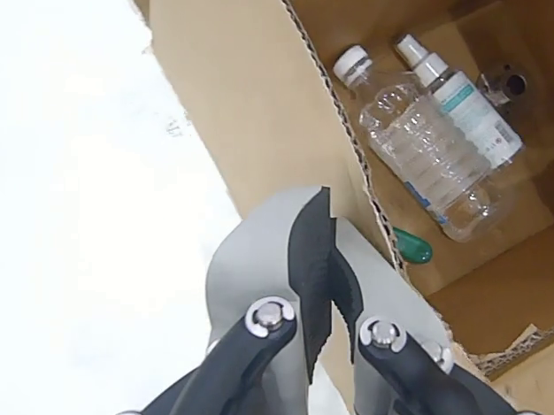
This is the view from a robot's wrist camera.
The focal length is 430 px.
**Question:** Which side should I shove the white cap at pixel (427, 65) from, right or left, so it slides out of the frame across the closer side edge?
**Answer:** Left.

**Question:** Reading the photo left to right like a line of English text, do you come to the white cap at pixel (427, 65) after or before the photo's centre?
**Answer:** After.

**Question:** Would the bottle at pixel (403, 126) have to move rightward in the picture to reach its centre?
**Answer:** No.

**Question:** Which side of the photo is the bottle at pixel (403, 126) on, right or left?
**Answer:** Right.

